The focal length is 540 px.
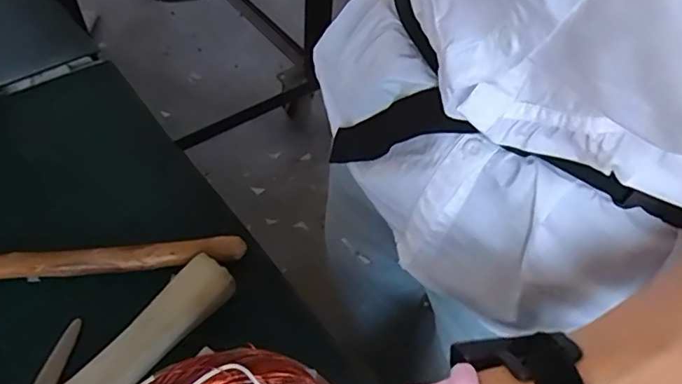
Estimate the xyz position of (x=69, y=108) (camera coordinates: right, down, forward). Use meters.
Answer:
(-0.301, -0.093, 0.606)

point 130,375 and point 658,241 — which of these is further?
point 130,375

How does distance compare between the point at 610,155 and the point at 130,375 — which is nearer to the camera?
the point at 610,155

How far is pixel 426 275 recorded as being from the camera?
1.277ft

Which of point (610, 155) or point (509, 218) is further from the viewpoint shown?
point (509, 218)

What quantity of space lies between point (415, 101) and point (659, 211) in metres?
0.156

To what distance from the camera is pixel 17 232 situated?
0.618 metres

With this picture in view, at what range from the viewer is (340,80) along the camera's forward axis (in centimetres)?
42.1

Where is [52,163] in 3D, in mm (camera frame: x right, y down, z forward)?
(-328, -32, 621)

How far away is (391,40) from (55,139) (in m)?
0.433

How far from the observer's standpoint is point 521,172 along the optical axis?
314 millimetres

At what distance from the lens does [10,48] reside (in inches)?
25.65

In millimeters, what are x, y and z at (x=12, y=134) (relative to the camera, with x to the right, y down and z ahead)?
(-345, -60, 575)

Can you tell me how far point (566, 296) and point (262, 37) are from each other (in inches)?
57.00

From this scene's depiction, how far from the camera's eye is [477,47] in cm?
26.4

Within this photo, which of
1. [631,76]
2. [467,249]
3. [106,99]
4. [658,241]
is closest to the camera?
[631,76]

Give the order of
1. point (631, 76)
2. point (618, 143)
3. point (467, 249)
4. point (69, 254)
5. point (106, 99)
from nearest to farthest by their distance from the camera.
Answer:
point (631, 76)
point (618, 143)
point (467, 249)
point (69, 254)
point (106, 99)

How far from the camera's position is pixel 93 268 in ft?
1.477

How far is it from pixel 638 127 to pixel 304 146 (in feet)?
4.429

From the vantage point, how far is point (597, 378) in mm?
250

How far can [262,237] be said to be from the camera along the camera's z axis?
135.4 cm

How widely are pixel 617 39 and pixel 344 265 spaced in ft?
1.287

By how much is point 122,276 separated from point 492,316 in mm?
316
